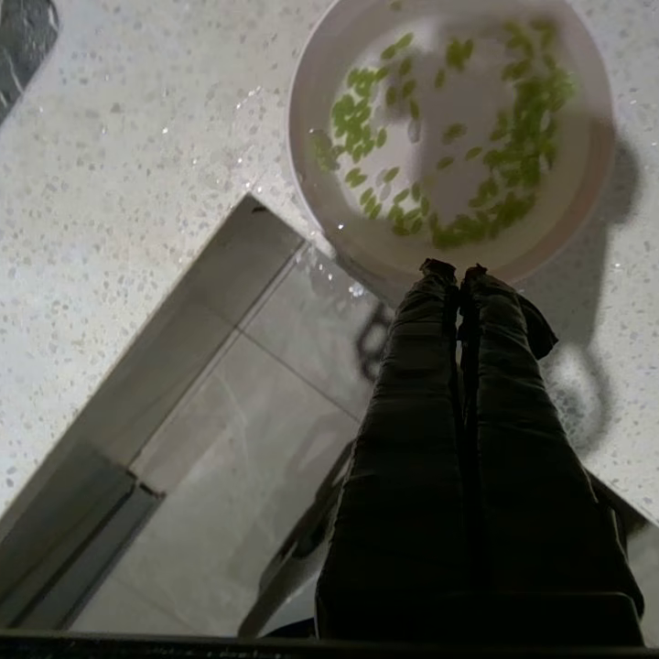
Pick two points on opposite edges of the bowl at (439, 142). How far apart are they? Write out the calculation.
Physical size ~ 12.1 cm
Edges: (287, 142), (614, 142)
Size in pixels = 614 - 287 = 327 px
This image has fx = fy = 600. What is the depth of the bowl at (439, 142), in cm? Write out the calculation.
Depth = focal length * physical size / size in pixels = 600 * 12.1 / 327 = 22.2 cm
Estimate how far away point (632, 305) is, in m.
0.28
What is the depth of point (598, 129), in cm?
22.4
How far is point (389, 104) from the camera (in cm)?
24.4
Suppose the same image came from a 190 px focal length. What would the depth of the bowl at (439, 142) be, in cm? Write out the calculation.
Depth = focal length * physical size / size in pixels = 190 * 12.1 / 327 = 7.0 cm
